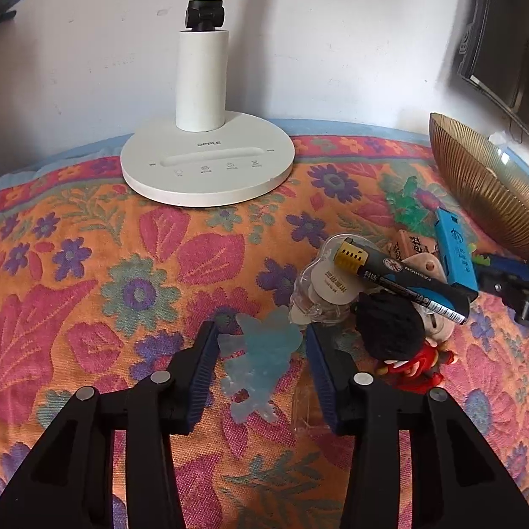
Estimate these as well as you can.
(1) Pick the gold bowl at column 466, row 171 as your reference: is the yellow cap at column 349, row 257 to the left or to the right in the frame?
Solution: left
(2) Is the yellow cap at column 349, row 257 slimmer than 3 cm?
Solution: Yes
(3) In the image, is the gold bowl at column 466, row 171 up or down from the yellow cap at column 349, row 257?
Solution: up
